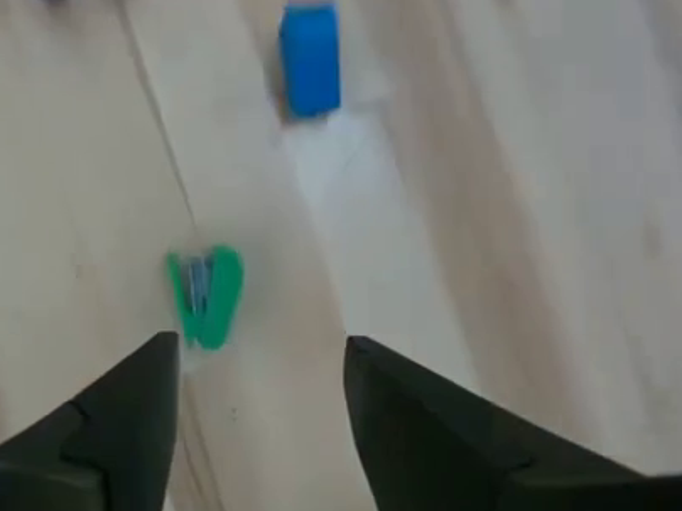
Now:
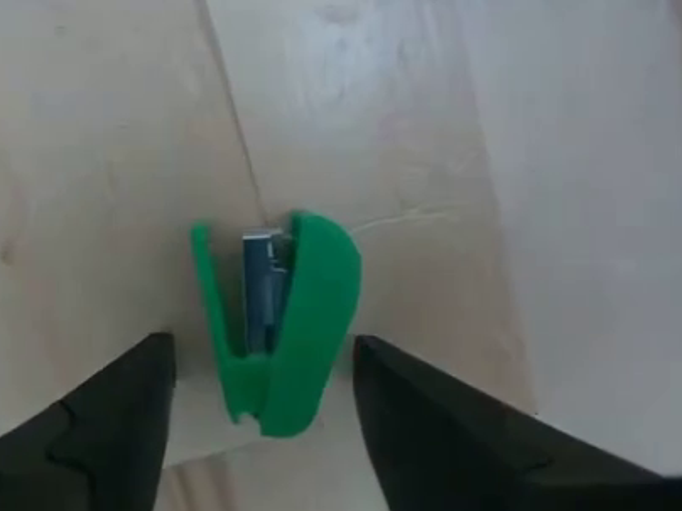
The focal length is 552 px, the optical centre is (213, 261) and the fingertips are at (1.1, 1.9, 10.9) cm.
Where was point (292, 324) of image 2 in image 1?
[214, 295]
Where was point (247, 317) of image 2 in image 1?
[193, 295]
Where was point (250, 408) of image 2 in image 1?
[196, 336]
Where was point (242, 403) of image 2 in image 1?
[192, 334]
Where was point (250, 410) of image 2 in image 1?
[196, 337]
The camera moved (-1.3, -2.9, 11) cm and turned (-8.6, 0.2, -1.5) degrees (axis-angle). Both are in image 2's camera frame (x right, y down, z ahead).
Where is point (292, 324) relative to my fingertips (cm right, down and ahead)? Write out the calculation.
In image 1: (214, 295)
Lens distortion: small
Corrected for the turn = (214, 295) rotated by (8.6, -0.2, 1.5) degrees = (212, 212)
Shift in y = 212 − 324 = -112 px
Pixels from centre = 212 − 261 = -49 px
Depth = (focal length × move down − pixels from centre × move ahead) / shift = (552 × (-2.9) − (-49) × 11) / (-112) = (-1600.8 − (-539)) / (-112) = -1061.8 / (-112) = 9.5 cm
Right of the camera = (x − centre x) × depth / focal length = (292 − 213) × 9.5 / 552 = 1.4 cm
Down from the camera = (y − centre y) × depth / focal length = (324 − 261) × 9.5 / 552 = 1.1 cm
Offset = (right, down, depth) − fingertips = (1.4, 1.1, 9.5) − (1.1, 1.9, 10.9) = (0.3, -0.8, -1.4) cm
Between the fingers? maybe
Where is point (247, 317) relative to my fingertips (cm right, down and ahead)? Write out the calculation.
In image 1: (193, 295)
Lens distortion: small
Corrected for the turn = (193, 295) rotated by (8.6, -0.2, 1.5) degrees = (191, 211)
Shift in y = 211 − 317 = -106 px
Pixels from centre = 211 − 261 = -50 px
Depth = (focal length × move down − pixels from centre × move ahead) / shift = (552 × (-2.9) − (-50) × 11) / (-106) = (-1600.8 − (-550)) / (-106) = -1050.8 / (-106) = 9.9 cm
Right of the camera = (x − centre x) × depth / focal length = (247 − 213) × 9.9 / 552 = 0.6 cm
Down from the camera = (y − centre y) × depth / focal length = (317 − 261) × 9.9 / 552 = 1.0 cm
Offset = (right, down, depth) − fingertips = (0.6, 1.0, 9.9) − (1.1, 1.9, 10.9) = (-0.5, -0.9, -1.0) cm
Between the fingers? maybe
